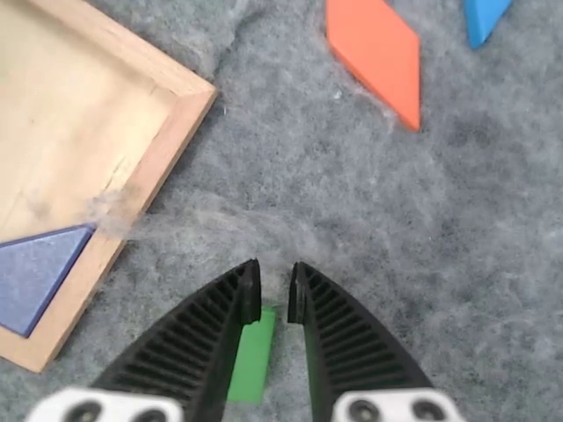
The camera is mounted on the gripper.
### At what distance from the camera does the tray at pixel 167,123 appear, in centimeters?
14.5 centimeters

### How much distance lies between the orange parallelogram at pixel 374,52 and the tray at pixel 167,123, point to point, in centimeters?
8.2 centimeters

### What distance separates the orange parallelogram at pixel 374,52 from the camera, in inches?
6.0 inches

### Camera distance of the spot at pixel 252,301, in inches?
4.7 inches

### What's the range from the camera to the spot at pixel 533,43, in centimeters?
16.7 centimeters

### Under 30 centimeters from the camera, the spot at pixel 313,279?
yes

